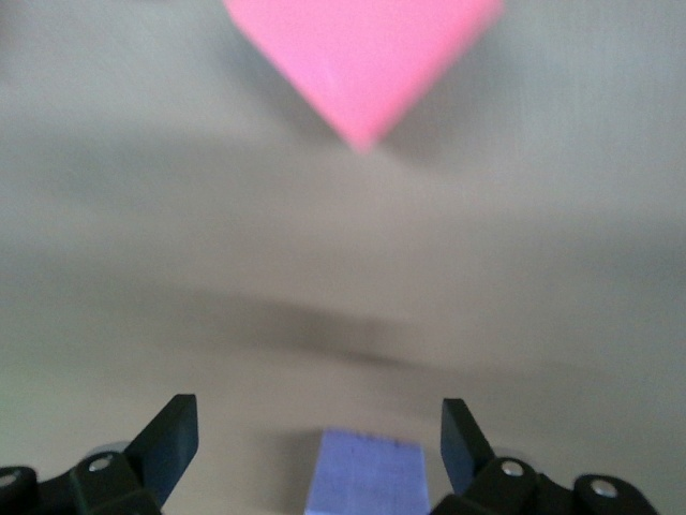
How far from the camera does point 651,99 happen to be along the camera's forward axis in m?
0.173

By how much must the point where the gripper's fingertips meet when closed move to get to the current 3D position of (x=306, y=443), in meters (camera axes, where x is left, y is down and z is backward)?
(0.014, 0.047, -0.085)

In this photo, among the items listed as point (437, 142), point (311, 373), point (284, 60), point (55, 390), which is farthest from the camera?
point (55, 390)

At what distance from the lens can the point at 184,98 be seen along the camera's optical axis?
0.630 ft

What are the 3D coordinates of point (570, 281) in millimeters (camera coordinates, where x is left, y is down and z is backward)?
(-110, 10, -202)

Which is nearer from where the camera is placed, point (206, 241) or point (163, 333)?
point (206, 241)

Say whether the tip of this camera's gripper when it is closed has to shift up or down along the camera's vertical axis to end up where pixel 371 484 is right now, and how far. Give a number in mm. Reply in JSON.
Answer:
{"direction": "down", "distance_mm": 54}

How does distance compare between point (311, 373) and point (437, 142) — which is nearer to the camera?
point (437, 142)

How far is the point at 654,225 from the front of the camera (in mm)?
189

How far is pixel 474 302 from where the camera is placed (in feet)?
0.690

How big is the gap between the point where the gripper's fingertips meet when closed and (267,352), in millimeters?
76

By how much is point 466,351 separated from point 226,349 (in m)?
0.132

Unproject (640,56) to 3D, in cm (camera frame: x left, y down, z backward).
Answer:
(-12.0, -8.4, -16.8)

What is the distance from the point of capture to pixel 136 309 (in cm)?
23.2

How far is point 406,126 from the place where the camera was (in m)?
0.186

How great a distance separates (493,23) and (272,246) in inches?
5.48

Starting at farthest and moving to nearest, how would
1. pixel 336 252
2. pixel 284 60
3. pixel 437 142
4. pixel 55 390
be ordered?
pixel 55 390, pixel 336 252, pixel 437 142, pixel 284 60

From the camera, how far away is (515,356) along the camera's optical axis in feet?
0.715

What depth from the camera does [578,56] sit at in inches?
6.69

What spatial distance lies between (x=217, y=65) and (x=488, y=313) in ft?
0.576

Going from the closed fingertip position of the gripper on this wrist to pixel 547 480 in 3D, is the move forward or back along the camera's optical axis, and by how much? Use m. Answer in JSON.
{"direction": "back", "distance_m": 0.056}

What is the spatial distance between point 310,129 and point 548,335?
6.18 inches

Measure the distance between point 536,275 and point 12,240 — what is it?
0.911 ft

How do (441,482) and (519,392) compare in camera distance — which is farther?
(441,482)

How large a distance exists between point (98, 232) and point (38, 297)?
0.199ft

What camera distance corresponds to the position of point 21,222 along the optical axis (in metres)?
0.222

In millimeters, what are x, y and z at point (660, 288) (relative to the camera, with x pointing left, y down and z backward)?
(-152, 13, -199)
